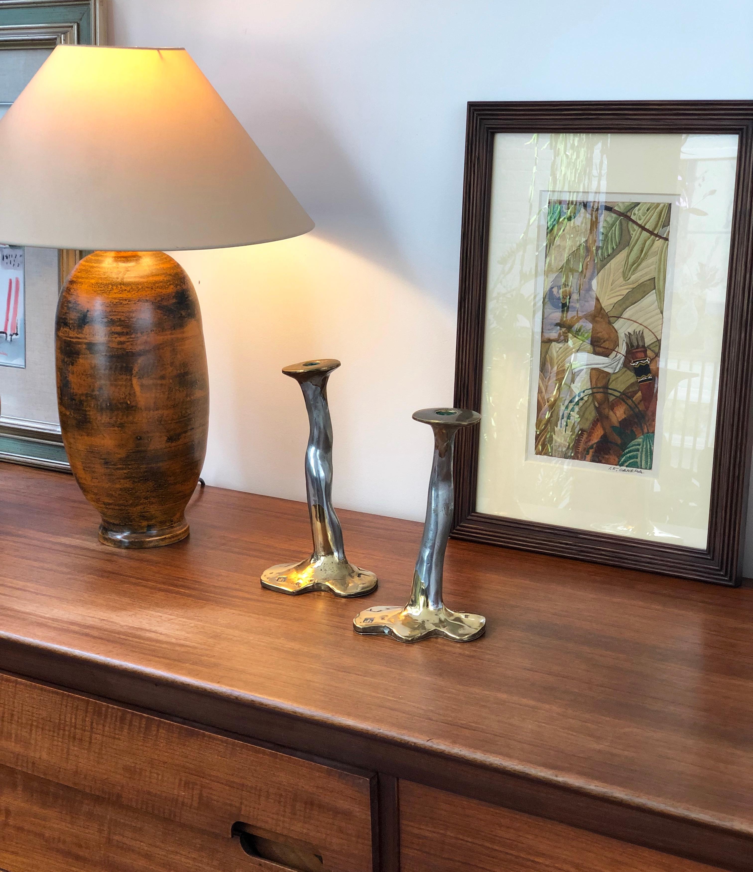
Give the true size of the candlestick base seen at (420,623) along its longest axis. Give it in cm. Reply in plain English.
At its longest, the candlestick base seen at (420,623) measures roughly 12 centimeters.
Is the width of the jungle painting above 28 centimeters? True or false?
false
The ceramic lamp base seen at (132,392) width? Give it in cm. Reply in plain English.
Side to side, the width of the ceramic lamp base seen at (132,392) is about 15 centimeters.
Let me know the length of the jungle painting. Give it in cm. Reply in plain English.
Measured end to end, the jungle painting is approximately 27 centimeters.
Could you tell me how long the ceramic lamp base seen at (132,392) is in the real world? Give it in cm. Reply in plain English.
At full length, the ceramic lamp base seen at (132,392) measures close to 31 centimeters.
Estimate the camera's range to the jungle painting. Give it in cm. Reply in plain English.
The jungle painting appears at a camera distance of 138 centimeters.
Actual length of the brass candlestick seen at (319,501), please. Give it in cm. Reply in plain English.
In real life, the brass candlestick seen at (319,501) is about 23 centimeters long.
